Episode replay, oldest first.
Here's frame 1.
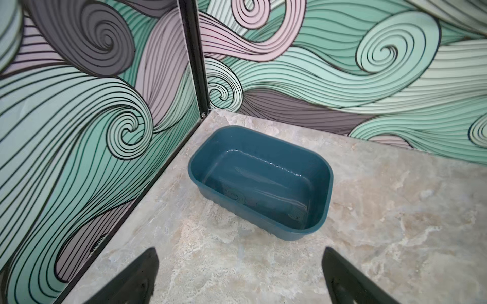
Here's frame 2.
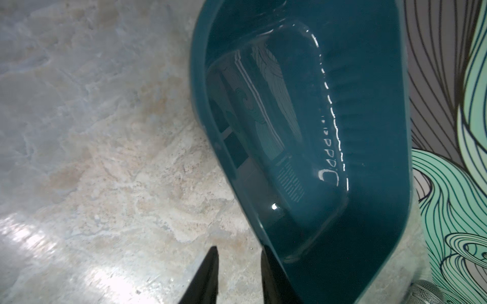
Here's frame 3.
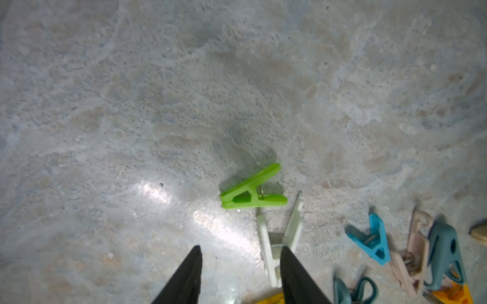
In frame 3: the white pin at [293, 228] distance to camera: 13.2 cm
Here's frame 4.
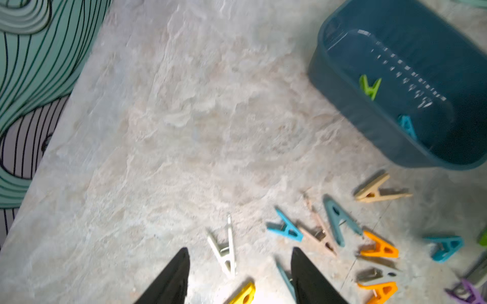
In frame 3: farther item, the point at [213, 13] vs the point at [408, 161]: the point at [408, 161]
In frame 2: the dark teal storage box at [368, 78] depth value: 15.4 cm
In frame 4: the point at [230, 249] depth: 23.0 cm
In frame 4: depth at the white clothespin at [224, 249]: 23.2 cm
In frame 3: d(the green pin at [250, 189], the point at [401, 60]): 13.9 cm
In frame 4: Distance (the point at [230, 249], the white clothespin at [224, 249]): 0.9 cm
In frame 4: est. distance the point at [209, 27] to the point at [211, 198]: 27.6 cm
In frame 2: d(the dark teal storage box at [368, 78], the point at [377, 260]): 16.3 cm
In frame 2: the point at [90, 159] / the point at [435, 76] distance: 40.4 cm
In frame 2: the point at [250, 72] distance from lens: 14.7 cm
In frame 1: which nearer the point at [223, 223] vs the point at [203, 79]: the point at [223, 223]
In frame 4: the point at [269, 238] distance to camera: 23.5 cm
